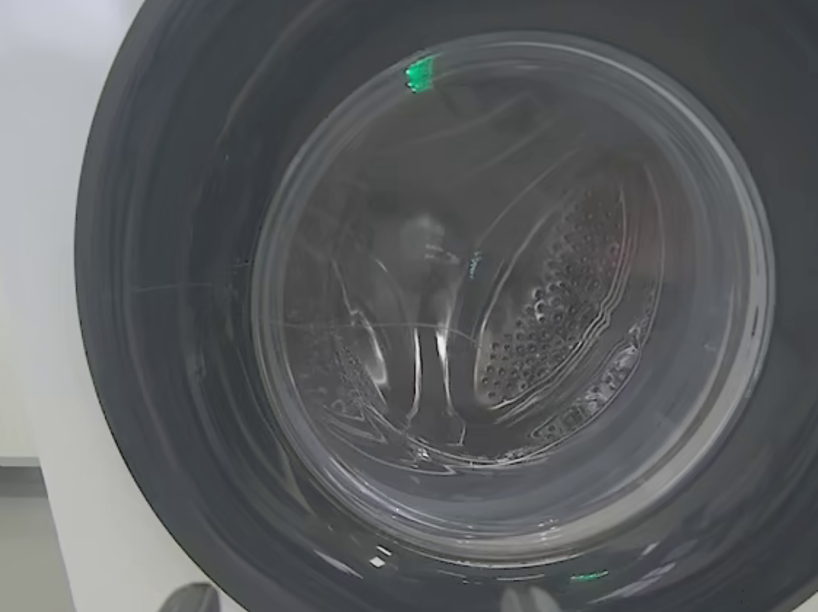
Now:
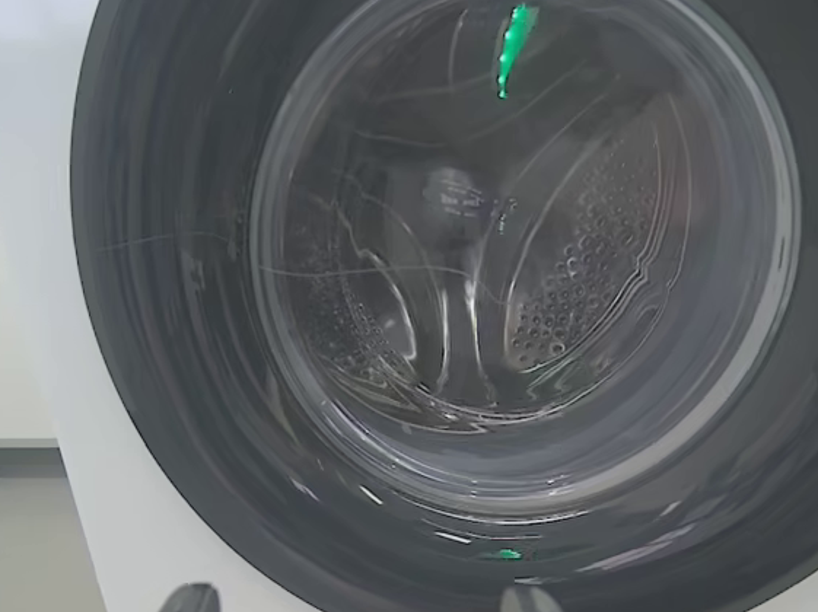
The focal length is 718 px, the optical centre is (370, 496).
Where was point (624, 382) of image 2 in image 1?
[601, 430]
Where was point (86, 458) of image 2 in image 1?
[68, 486]
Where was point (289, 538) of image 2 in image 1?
[276, 576]
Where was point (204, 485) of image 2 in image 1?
[194, 524]
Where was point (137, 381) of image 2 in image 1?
[132, 420]
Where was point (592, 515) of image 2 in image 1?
[570, 557]
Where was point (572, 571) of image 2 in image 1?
out of view
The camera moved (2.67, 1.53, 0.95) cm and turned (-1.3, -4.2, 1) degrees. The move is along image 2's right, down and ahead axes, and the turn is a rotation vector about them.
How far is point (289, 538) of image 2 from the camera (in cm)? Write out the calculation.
In image 1: (276, 576)
Lens distortion: small
Corrected for the turn = (276, 576) rotated by (1.3, 4.2, -1) degrees = (331, 560)
Parallax in x = 331 − 289 = 42 px
Pixels from centre = 331 − 370 = -39 px
Depth = (focal length × move right − pixels from centre × move ahead) ÷ parallax = (718 × 2.67 − (-39) × 0.95) ÷ 42 = (1917.06 − (-37.05)) ÷ 42 = 1954.11 ÷ 42 = 46.5 cm
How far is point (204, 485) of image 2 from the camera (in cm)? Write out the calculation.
In image 1: (194, 524)
Lens distortion: small
Corrected for the turn = (194, 524) rotated by (1.3, 4.2, -1) degrees = (249, 510)
Parallax in x = 249 − 204 = 45 px
Pixels from centre = 249 − 370 = -121 px
Depth = (focal length × move right − pixels from centre × move ahead) ÷ parallax = (718 × 2.67 − (-121) × 0.95) ÷ 45 = (1917.06 − (-114.95)) ÷ 45 = 2032.01 ÷ 45 = 45.2 cm
